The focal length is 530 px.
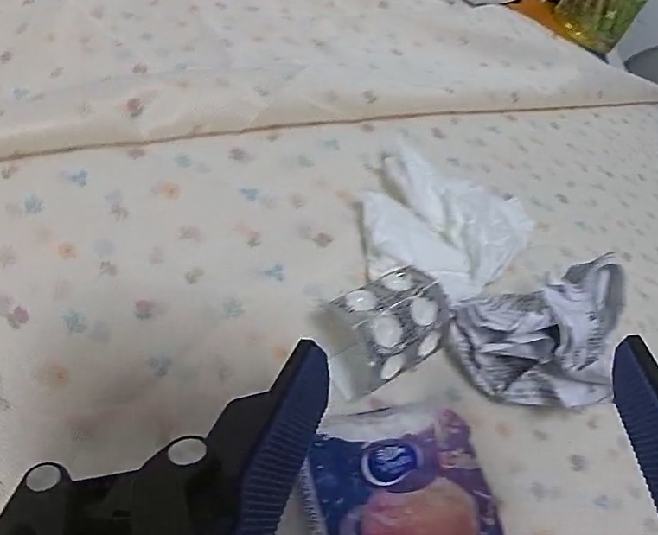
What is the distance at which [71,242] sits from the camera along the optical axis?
17.9 cm

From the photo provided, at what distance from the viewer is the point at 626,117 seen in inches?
17.08

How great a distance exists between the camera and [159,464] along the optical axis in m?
0.081

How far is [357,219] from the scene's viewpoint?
23.4cm

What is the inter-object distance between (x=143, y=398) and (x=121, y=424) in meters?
0.012

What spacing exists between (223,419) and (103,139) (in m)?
0.155

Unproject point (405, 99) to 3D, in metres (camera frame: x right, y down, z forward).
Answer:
(0.041, -0.094, 0.286)

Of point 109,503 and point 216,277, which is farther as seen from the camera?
point 216,277

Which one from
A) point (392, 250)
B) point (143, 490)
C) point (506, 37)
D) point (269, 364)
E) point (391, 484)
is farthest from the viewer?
point (506, 37)

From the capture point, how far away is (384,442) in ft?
0.517

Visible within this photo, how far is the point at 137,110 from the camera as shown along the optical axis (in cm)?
21.0

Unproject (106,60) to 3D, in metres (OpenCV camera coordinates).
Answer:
(-0.115, -0.095, 0.232)

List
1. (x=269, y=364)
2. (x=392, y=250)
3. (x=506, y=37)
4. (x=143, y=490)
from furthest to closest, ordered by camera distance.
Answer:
(x=506, y=37) > (x=392, y=250) > (x=269, y=364) > (x=143, y=490)

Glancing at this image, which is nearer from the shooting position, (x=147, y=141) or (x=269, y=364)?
(x=269, y=364)

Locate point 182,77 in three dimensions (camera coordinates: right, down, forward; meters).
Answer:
(-0.070, -0.082, 0.225)

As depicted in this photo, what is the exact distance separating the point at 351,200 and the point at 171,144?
3.35 inches

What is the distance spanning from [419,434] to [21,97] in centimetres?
21.1

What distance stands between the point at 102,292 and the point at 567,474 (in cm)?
18.8

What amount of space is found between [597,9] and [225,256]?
0.520 m

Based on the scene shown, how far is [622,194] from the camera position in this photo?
1.105 feet

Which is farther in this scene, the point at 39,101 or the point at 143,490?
the point at 39,101

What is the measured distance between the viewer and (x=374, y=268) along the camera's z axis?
0.216 m

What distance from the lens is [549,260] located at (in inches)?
10.39
